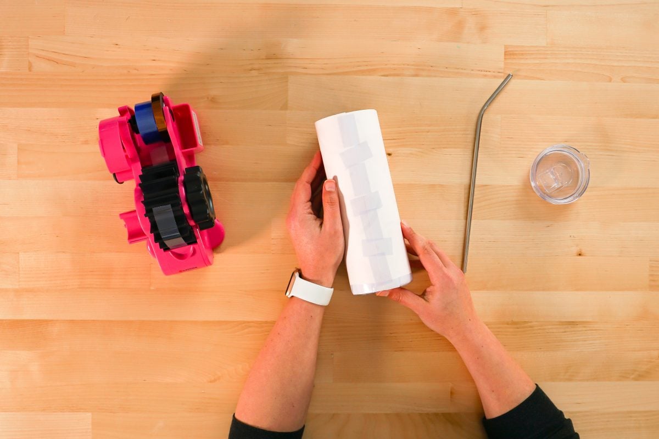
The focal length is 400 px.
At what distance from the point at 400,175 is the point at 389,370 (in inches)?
13.4

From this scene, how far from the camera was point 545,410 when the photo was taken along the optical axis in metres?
0.64

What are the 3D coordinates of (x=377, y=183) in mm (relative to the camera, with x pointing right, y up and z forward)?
(68, 52, 574)

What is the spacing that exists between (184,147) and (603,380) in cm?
83

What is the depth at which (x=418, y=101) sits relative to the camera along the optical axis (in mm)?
700

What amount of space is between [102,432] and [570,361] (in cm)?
82

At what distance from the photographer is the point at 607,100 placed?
0.72 meters

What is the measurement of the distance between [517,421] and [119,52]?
2.92 ft

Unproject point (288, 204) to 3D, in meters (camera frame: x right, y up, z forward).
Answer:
(-0.07, 0.03, 0.69)

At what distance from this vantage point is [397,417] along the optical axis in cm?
70

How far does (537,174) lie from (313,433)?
60cm

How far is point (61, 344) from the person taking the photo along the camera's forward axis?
26.8 inches

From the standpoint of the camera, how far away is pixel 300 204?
643 millimetres

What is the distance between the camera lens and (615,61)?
71 cm

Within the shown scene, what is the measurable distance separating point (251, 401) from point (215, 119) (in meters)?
0.47

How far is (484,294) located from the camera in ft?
2.33

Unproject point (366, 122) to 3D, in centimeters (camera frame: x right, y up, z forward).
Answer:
(5, 14, 56)

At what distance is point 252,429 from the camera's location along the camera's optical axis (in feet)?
2.03
